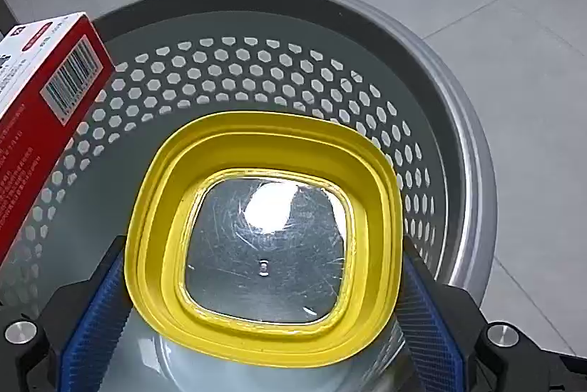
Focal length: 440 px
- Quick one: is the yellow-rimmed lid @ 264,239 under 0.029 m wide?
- Nope.
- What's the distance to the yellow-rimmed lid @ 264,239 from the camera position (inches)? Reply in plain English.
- The yellow-rimmed lid @ 264,239 is at a depth of 4.9 in.
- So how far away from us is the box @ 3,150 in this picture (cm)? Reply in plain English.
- The box @ 3,150 appears at a camera distance of 14.0 cm.
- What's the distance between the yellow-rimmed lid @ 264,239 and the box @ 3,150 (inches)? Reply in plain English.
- Measured in 3D, the distance from the yellow-rimmed lid @ 264,239 to the box @ 3,150 is 3.9 in.
